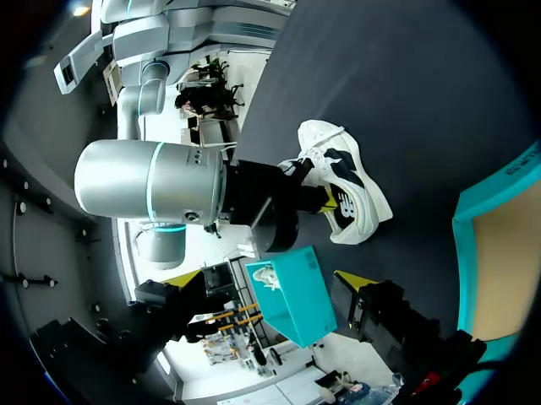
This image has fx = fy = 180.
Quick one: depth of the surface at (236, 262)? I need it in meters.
3.17 m.

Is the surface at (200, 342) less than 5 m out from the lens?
Yes.

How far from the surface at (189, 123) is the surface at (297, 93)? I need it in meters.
3.69 m.

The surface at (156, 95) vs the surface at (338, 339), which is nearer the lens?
The surface at (156, 95).

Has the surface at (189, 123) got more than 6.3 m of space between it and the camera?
No.

